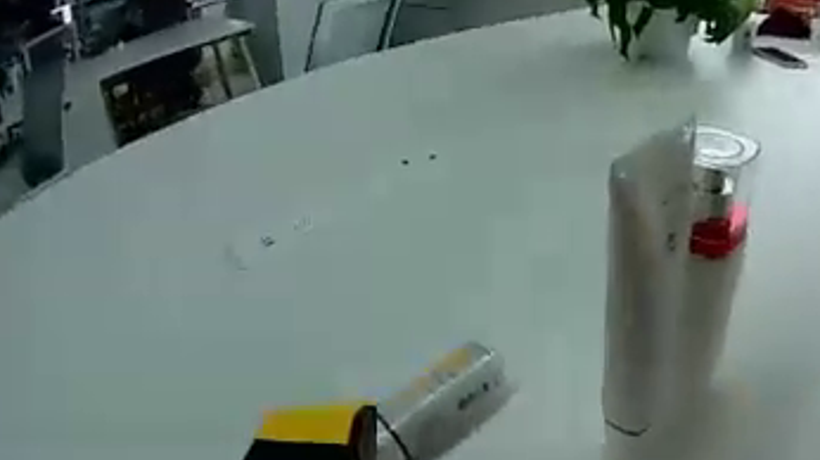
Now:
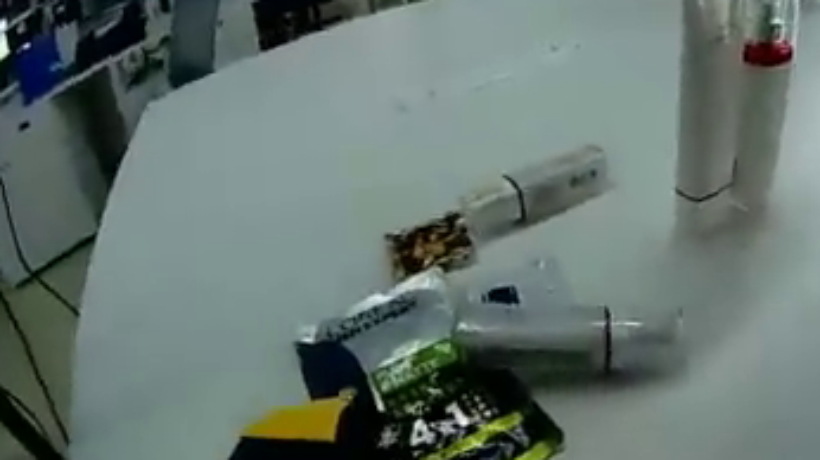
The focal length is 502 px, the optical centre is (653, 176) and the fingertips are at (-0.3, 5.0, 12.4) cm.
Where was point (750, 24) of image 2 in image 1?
[695, 201]
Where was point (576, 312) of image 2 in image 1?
out of view
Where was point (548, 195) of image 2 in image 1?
[434, 428]
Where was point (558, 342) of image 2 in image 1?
out of view
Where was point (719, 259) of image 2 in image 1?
out of view
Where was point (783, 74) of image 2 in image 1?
[734, 258]
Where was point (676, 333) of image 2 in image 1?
out of view
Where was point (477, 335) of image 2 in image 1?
out of view
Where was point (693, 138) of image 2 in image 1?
[628, 365]
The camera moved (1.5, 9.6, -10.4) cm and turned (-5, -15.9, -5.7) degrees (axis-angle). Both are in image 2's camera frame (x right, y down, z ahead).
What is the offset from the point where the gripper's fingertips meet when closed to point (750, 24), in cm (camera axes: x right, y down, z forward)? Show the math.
Match in image 1: (695, 201)
Lens distortion: small
Corrected for the turn = (695, 201) rotated by (5, 15.9, 5.7) degrees = (842, 169)
Disparity in y = 169 - 24 = 145 px
Pixels from centre = 169 - 176 = -7 px
Depth = (focal length × move down - pixels from centre × move ahead) / disparity = (502 × 9.6 - (-7) × (-10.4)) / 145 = (4819.2 - 72.8) / 145 = 4746.4 / 145 = 32.7 cm
Right of the camera ≈ 6.6 cm
Down from the camera ≈ -10.3 cm
From the fingertips = (right, down, depth) - fingertips = (6.6, -10.3, 32.7) - (-0.3, 5.0, 12.4) = (6.9, -15.3, 20.3) cm
If I closed now, would that point be between the fingertips? no
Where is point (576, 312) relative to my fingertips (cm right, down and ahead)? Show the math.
Match in image 1: out of view, so can't triangulate
Depth ≈ 25.7 cm
Right of the camera ≈ -4.1 cm
Down from the camera ≈ 7.2 cm
From the fingertips = (right, down, depth) - fingertips = (-4.1, 7.2, 25.7) - (-0.3, 5.0, 12.4) = (-3.8, 2.2, 13.3) cm
If I closed now, would that point be between the fingertips? no
